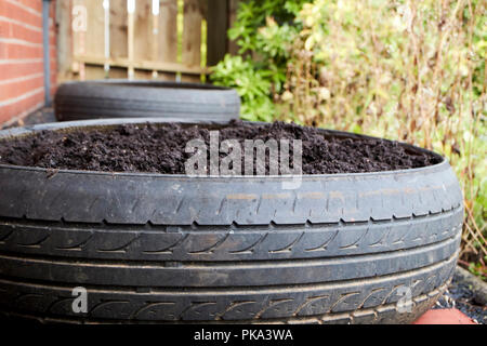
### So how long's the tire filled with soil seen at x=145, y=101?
I'd guess 0.61m.

